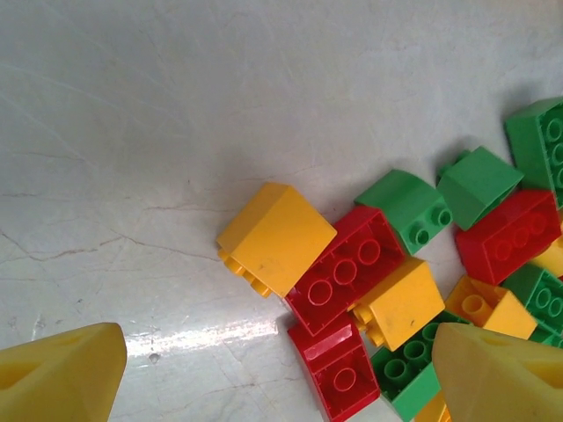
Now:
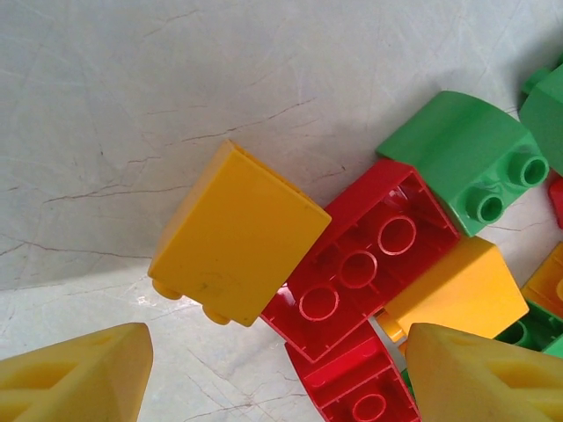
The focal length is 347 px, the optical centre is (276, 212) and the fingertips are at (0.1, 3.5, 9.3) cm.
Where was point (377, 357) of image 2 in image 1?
[351, 338]
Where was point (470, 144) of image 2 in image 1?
[411, 200]
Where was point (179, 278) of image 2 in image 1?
[248, 259]
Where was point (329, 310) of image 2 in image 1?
[326, 298]
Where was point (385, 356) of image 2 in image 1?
[357, 337]
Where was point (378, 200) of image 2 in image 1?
[360, 227]
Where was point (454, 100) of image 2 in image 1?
[401, 174]
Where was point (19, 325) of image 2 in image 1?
[102, 298]
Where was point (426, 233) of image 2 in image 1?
[384, 254]
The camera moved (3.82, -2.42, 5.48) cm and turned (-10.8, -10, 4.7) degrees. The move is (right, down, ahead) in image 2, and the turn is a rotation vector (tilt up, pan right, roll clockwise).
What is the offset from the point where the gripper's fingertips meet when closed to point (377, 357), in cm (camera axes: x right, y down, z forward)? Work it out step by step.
Same point in image 1: (351, 338)
Lens distortion: small
Corrected for the turn = (351, 338) rotated by (10.8, 10, -4.7) degrees = (420, 264)
Parallax in y = 264 - 357 = -93 px
Pixels from centre = 264 - 212 = 52 px
Depth = (focal length * move down - pixels from centre * move ahead) / parallax = (347 * (-2.42) - 52 * 5.48) / (-93) = (-839.74 - 284.96) / (-93) = -1124.7 / (-93) = 12.1 cm
Right of the camera = (x - centre x) * depth / focal length = (377 - 276) * 12.1 / 347 = 3.5 cm
Down from the camera = (y - centre y) * depth / focal length = (357 - 212) * 12.1 / 347 = 5.1 cm
Offset = (right, down, depth) - fingertips = (3.5, 5.1, 12.1) - (0.1, 3.5, 9.3) = (3.4, 1.6, 2.8) cm
If I closed now, would that point be between the fingertips? no
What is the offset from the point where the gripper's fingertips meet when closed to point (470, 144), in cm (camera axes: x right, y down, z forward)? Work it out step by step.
Same point in image 1: (411, 200)
Lens distortion: small
Corrected for the turn = (411, 200) rotated by (10.8, 10, -4.7) degrees = (488, 114)
Parallax in y = 114 - 144 = -30 px
Pixels from centre = 114 - 212 = -98 px
Depth = (focal length * move down - pixels from centre * move ahead) / parallax = (347 * (-2.42) - (-98) * 5.48) / (-30) = (-839.74 - (-537.04)) / (-30) = -302.7 / (-30) = 10.1 cm
Right of the camera = (x - centre x) * depth / focal length = (470 - 276) * 10.1 / 347 = 5.6 cm
Down from the camera = (y - centre y) * depth / focal length = (144 - 212) * 10.1 / 347 = -2.0 cm
Offset = (right, down, depth) - fingertips = (5.6, -2.0, 10.1) - (0.1, 3.5, 9.3) = (5.5, -5.5, 0.8) cm
If I closed now, would that point be between the fingertips? no
